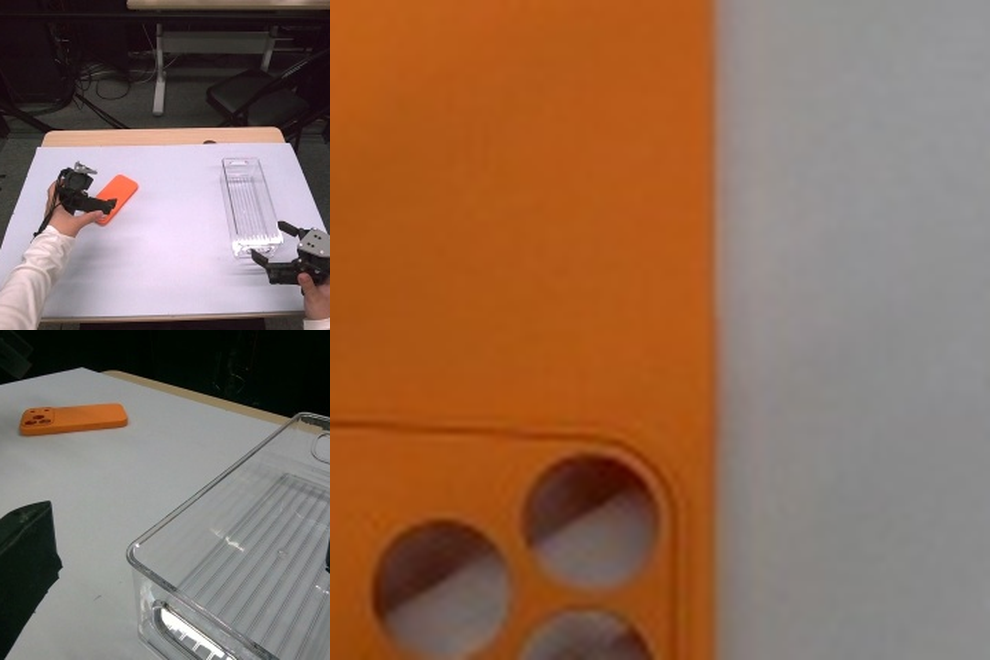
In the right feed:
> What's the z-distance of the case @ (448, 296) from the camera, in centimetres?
About 17.7 cm
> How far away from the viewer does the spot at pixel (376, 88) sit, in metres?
About 0.187 m
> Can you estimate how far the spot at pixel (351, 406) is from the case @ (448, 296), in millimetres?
About 20 mm
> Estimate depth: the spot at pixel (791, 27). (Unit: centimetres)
About 21.1 cm
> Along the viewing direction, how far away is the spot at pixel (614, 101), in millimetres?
About 190 mm
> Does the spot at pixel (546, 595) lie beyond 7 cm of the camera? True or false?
True
